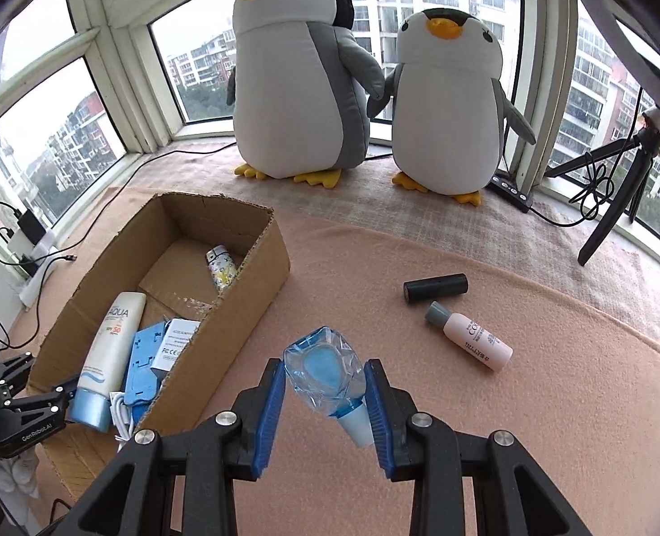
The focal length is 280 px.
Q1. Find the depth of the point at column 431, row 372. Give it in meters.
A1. ~0.175 m

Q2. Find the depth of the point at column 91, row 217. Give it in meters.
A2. ~0.385 m

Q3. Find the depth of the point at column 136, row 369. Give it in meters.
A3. ~0.171 m

